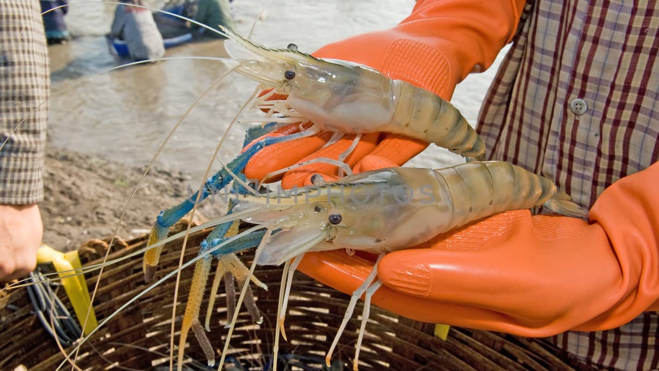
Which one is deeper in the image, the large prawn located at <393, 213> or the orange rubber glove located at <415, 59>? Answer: The orange rubber glove
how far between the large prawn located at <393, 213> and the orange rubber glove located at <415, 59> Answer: Approx. 163 millimetres
